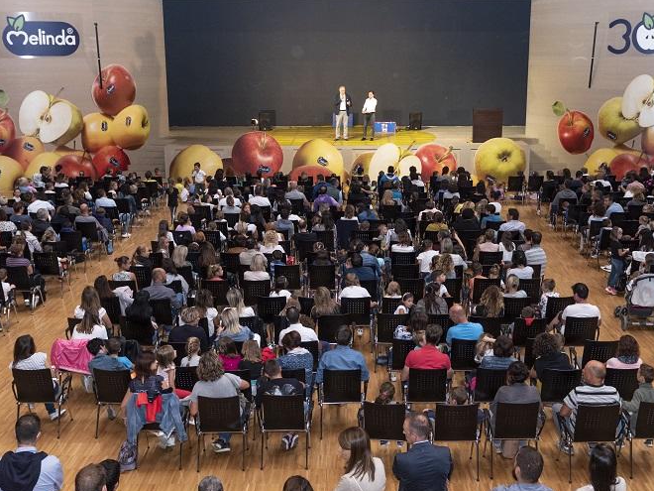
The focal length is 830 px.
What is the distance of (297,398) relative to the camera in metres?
7.34

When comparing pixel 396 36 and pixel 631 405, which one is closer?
pixel 631 405

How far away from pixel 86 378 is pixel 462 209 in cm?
772

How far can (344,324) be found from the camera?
918 centimetres

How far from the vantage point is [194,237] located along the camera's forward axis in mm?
12556

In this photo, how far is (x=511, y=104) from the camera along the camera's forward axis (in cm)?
2793

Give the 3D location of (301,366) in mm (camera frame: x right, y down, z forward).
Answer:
(-244, 1177, 8092)

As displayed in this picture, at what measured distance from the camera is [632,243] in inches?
501

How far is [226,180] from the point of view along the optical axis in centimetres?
1845

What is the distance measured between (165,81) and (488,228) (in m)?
16.1

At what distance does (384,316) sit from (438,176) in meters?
9.58

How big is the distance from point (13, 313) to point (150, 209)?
24.7ft

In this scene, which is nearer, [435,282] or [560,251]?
[435,282]

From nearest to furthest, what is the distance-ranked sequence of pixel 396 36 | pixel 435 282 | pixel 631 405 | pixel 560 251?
pixel 631 405, pixel 435 282, pixel 560 251, pixel 396 36

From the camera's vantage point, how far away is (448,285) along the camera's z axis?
1064 centimetres

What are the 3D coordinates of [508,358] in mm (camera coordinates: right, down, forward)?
(1738, 1078, 7862)

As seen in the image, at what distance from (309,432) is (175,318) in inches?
112

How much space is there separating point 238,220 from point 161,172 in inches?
364

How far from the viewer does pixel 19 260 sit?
39.2ft

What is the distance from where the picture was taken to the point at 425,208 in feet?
51.7

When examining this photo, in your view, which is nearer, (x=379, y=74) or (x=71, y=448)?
(x=71, y=448)

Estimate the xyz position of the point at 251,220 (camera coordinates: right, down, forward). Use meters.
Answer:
(-1.27, -0.42, 13.95)

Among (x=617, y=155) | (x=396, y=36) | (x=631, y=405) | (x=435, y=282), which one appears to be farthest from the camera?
(x=396, y=36)
